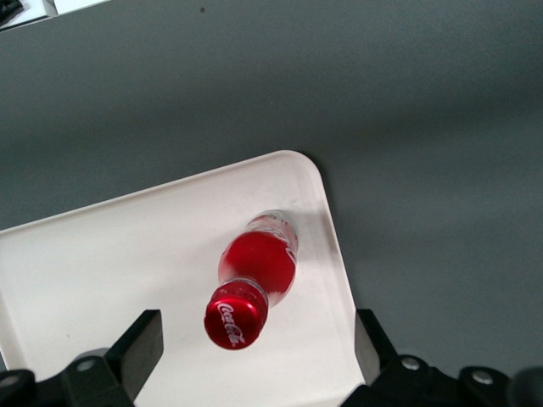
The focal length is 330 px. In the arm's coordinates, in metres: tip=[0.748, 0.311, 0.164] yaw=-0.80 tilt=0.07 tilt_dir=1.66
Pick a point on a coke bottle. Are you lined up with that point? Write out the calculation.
Coke bottle: pixel (255, 275)
Where the gripper would land: (254, 316)
Error right in the image ≈ -0.003 m
Error up in the image ≈ 0.010 m
Image right, in the arm's axes = (cos(yaw), sin(yaw)) = (cos(-0.80), sin(-0.80)) = (0.697, -0.717)
Image up, in the arm's axes = (-sin(yaw), cos(yaw)) = (0.717, 0.697)
Move = error right × image right + error up × image up = -0.003 × (0.697, -0.717) + 0.010 × (0.717, 0.697) = (0.005, 0.009) m
Target = tip + move = (0.748, 0.311) + (0.005, 0.009) = (0.753, 0.320) m
Length of the move = √(0.005² + 0.009²) = 0.010 m
Lined up (within 0.02 m)? 0.010 < 0.02, so yes
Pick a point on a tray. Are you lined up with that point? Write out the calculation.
Tray: pixel (103, 270)
Where the gripper would land: (254, 316)
Error right in the image ≈ -0.179 m
Error up in the image ≈ -0.028 m, ignoring height (the point only appears above the landing spot because of the viewpoint)
Image right, in the arm's axes = (cos(yaw), sin(yaw)) = (cos(-0.80), sin(-0.80)) = (0.697, -0.717)
Image up, in the arm's axes = (-sin(yaw), cos(yaw)) = (0.717, 0.697)
Move = error right × image right + error up × image up = -0.179 × (0.697, -0.717) + (-0.028) × (0.717, 0.697) = (-0.145, 0.109) m
Target = tip + move = (0.748, 0.311) + (-0.145, 0.109) = (0.603, 0.420) m
Length of the move = √((-0.145)² + 0.109²) = 0.181 m
Lined up (within 0.02 m)? 0.181 ≥ 0.02, so no
